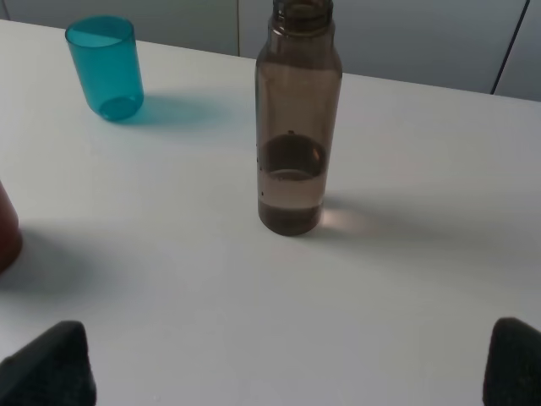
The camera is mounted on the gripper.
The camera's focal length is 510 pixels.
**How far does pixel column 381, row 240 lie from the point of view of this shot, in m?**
The depth is 0.48m.

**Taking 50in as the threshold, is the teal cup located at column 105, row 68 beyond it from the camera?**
no

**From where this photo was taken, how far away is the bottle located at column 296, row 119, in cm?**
Somewhere near 37cm.

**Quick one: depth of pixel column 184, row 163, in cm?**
Maybe 54cm.

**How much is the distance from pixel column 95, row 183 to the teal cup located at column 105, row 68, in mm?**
Looks like 123mm.

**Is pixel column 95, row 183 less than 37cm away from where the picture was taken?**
no

